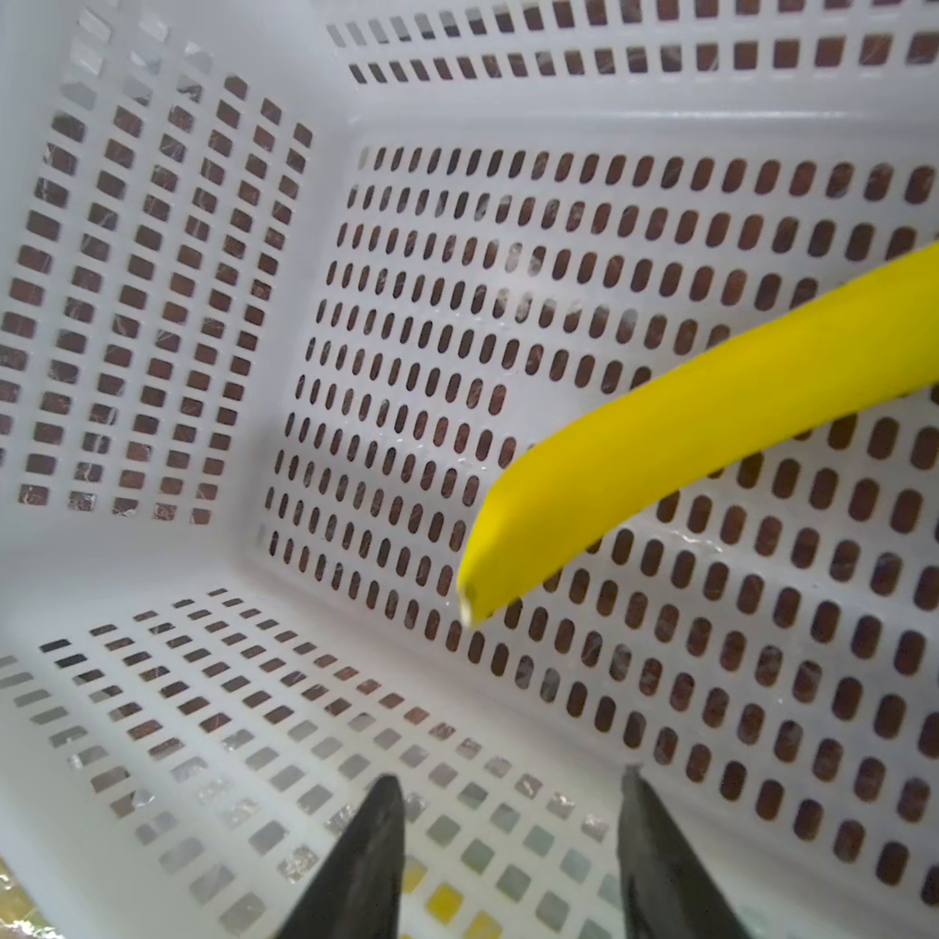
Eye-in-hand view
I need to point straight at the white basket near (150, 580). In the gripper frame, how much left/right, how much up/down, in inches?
left: 5.5 / down: 1.5
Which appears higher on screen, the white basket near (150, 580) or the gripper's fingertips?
the white basket near (150, 580)
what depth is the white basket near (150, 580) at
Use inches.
8.4
